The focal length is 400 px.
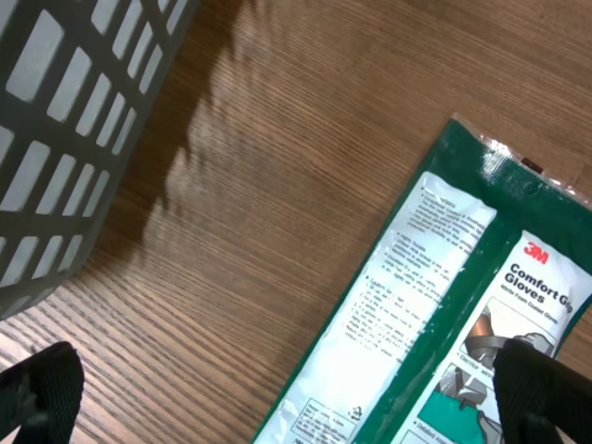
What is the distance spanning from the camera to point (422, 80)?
26.8 centimetres

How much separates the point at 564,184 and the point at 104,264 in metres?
0.306

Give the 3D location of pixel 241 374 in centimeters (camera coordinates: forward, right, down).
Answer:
(25.4, -3.5, 9.7)

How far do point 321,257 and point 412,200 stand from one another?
0.225ft

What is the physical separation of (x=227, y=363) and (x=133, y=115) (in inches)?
6.35

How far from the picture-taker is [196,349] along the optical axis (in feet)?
0.834

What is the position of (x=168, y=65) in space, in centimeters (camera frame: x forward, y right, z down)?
(25.3, -8.1, -9.9)

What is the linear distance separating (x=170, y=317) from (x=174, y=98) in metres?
0.143

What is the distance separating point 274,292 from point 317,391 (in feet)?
0.212

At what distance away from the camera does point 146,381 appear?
0.829 feet

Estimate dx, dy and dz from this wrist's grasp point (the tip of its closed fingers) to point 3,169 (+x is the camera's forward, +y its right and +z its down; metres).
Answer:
(0.041, -0.099, -0.052)

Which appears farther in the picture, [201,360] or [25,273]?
[201,360]

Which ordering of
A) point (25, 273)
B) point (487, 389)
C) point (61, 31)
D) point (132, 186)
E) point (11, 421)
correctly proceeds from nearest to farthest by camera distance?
point (11, 421) → point (61, 31) → point (25, 273) → point (487, 389) → point (132, 186)

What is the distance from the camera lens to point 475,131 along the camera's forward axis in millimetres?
266

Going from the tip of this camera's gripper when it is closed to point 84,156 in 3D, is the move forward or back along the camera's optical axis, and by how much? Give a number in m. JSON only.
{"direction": "forward", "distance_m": 0.094}

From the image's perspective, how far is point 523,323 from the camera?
241 millimetres

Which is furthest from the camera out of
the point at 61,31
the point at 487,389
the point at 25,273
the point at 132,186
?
the point at 132,186

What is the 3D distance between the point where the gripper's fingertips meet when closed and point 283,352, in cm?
16.7

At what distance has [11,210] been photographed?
5.93 inches

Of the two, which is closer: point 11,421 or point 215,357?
point 11,421

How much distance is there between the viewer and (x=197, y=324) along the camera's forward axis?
255 mm

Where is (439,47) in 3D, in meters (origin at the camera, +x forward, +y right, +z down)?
(0.270, 0.097, -0.118)

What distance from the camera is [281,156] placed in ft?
0.862

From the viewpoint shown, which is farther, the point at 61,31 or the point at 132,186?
the point at 132,186

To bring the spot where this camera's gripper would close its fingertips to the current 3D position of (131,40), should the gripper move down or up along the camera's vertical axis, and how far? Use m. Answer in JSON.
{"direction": "up", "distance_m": 0.120}

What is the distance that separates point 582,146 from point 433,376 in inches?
7.21

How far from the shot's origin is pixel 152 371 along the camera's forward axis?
0.830ft
